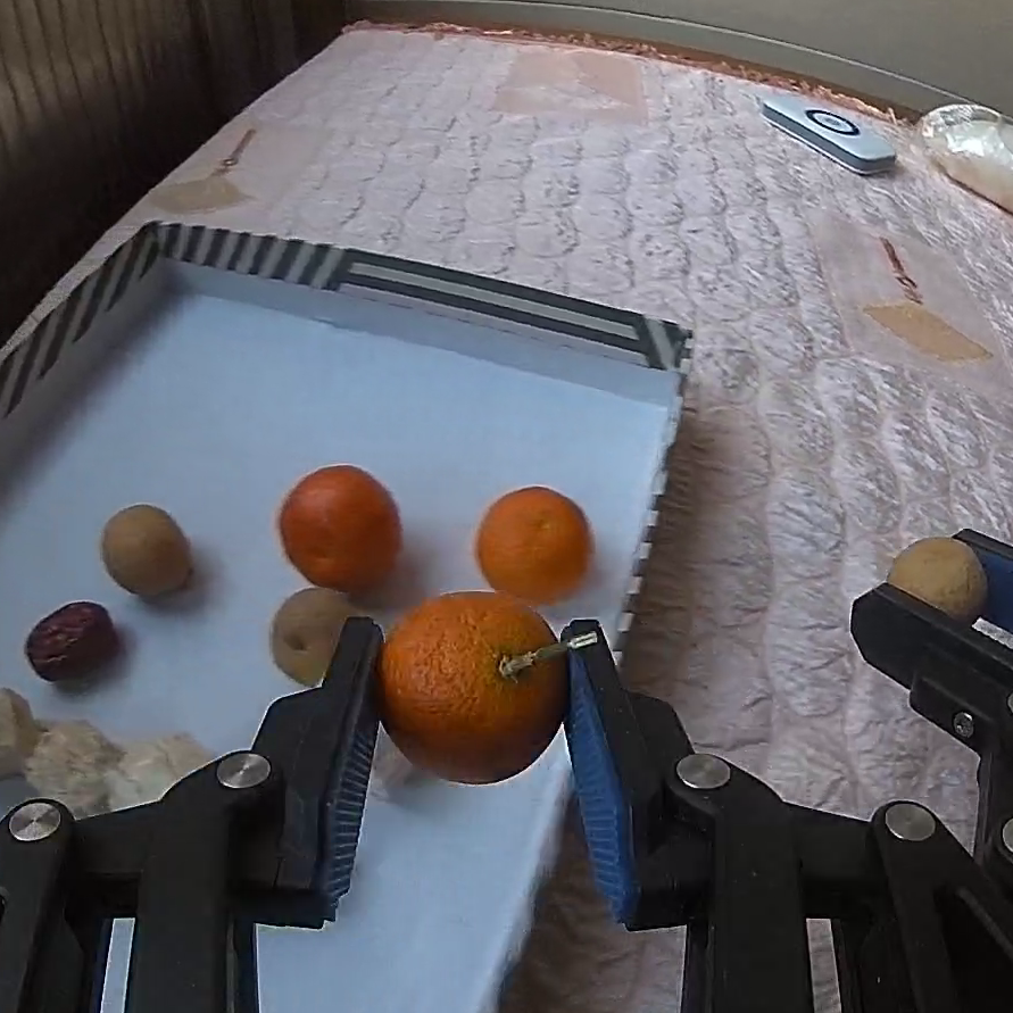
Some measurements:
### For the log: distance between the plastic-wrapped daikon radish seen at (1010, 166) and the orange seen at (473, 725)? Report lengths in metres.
0.522 m

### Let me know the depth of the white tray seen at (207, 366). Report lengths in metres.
0.255 m

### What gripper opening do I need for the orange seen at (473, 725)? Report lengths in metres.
0.029 m

